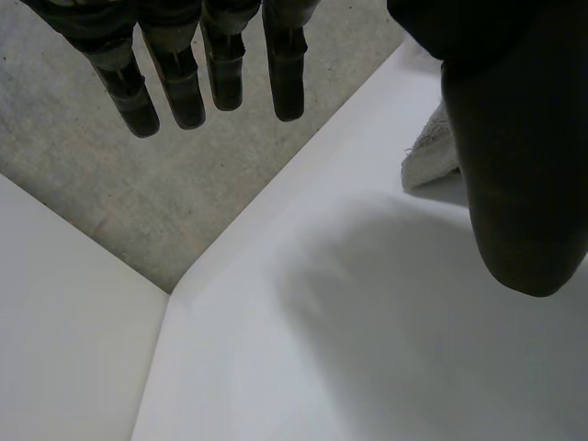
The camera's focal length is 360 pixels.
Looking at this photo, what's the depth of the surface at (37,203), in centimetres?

Estimated at 46.8 centimetres.

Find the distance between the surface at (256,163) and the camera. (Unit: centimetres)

That's 53.5 centimetres.

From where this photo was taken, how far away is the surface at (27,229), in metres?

0.411 metres from the camera.

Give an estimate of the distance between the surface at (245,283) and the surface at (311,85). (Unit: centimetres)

That's roughly 32.3 centimetres.

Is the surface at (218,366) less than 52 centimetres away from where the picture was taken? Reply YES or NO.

YES

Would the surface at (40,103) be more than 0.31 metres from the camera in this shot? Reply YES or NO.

YES

